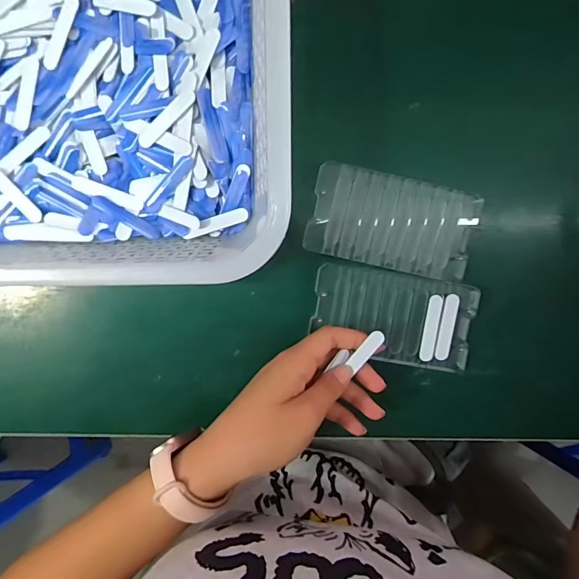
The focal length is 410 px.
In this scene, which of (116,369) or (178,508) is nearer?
(178,508)

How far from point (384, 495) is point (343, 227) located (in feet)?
0.778

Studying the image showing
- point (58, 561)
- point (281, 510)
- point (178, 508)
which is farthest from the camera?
point (281, 510)

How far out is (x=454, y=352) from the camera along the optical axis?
0.318m

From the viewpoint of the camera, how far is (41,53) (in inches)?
11.39

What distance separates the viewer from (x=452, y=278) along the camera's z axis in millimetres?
310

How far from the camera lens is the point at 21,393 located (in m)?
0.339

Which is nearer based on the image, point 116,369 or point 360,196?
point 360,196

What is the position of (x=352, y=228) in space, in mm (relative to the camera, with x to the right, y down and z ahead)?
(47, -46, 304)

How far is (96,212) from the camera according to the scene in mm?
294

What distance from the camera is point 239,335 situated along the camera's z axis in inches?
12.91

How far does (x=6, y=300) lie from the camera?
332mm

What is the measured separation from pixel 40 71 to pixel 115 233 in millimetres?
125

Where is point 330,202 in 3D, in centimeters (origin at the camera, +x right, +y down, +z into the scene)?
(3.0, -6.5, 30.3)

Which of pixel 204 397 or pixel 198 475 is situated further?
pixel 204 397

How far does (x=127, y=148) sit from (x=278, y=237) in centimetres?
13.7

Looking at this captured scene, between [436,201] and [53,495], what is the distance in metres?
1.221

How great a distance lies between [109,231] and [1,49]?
148mm

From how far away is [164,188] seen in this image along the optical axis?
0.972ft

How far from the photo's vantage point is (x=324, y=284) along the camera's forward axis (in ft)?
1.028

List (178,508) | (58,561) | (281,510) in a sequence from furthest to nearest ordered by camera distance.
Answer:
(281,510) → (58,561) → (178,508)

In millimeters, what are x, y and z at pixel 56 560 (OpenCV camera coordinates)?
(-159, 185, 276)

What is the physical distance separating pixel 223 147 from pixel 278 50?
0.079m
